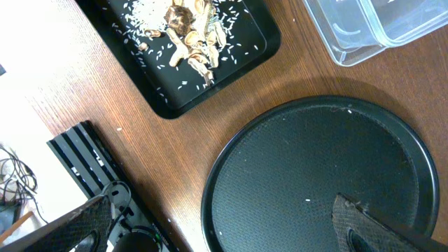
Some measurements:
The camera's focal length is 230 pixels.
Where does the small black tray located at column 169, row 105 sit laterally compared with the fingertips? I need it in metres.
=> 0.081 m to the left
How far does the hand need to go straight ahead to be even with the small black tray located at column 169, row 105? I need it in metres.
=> 0.239 m
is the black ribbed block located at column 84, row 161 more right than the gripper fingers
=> no
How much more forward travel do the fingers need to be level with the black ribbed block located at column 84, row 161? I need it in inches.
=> 8.1 in
